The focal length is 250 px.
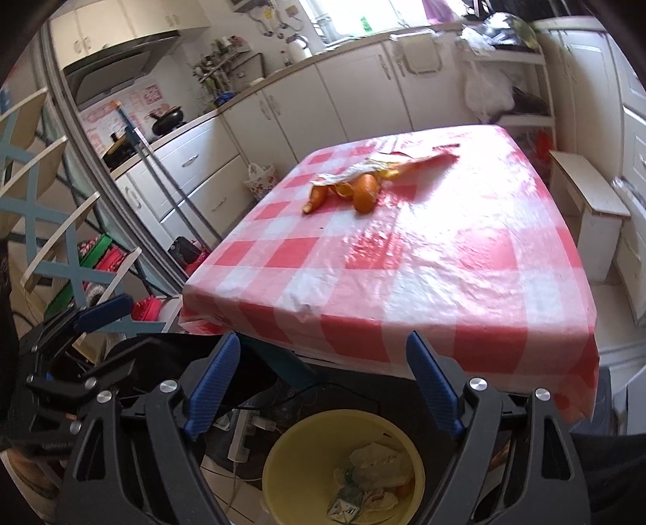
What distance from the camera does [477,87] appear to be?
24.15 inches

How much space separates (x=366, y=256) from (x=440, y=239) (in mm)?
76

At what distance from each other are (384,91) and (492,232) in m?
1.134

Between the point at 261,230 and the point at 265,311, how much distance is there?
176mm

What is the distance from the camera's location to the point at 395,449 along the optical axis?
1.299 feet

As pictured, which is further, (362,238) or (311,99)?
(311,99)

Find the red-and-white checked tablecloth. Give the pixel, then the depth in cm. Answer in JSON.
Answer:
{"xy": [444, 283], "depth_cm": 18.4}

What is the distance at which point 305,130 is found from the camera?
1251 mm

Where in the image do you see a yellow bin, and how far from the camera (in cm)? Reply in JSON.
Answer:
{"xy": [283, 465], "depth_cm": 28.8}

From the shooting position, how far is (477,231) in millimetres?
207

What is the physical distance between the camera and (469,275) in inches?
6.98

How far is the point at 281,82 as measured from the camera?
1054mm

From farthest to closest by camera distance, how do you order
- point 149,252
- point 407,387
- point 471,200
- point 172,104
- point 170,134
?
point 172,104 → point 170,134 → point 149,252 → point 407,387 → point 471,200

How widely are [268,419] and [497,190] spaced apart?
675 mm

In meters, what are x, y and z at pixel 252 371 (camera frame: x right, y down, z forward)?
(-0.153, 0.217, 0.491)

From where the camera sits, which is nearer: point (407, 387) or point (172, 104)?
point (407, 387)

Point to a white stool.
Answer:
(590, 202)

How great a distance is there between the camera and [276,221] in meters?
0.385

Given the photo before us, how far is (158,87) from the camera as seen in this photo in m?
1.212

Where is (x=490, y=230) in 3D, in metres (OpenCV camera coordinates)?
(0.164, -0.039, 0.200)
